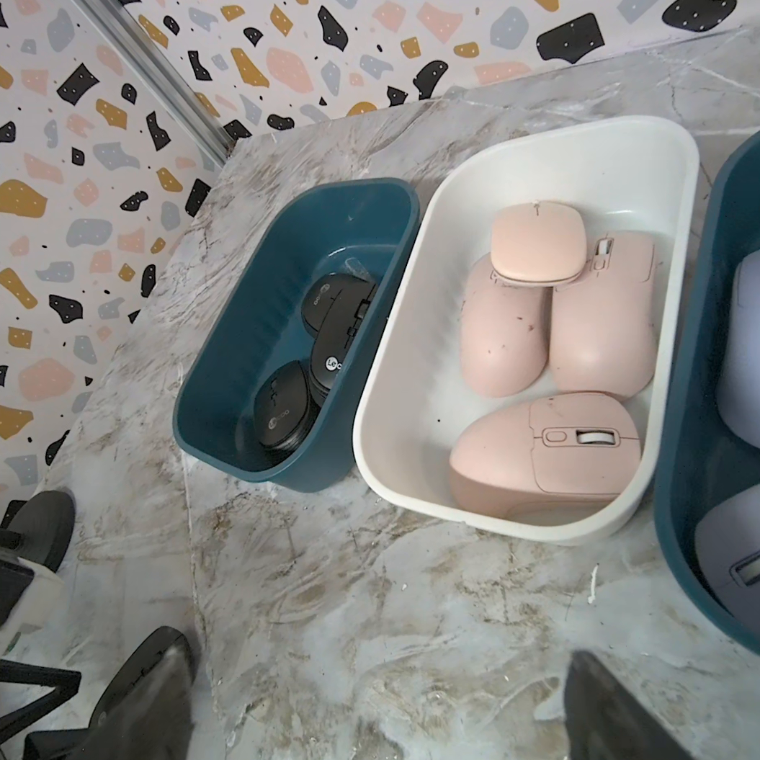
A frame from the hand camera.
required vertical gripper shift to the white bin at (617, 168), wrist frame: 0.076m up
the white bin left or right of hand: right
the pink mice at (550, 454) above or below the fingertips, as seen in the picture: above
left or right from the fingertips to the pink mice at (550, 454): right
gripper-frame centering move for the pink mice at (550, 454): 0.088m right / 0.047m down
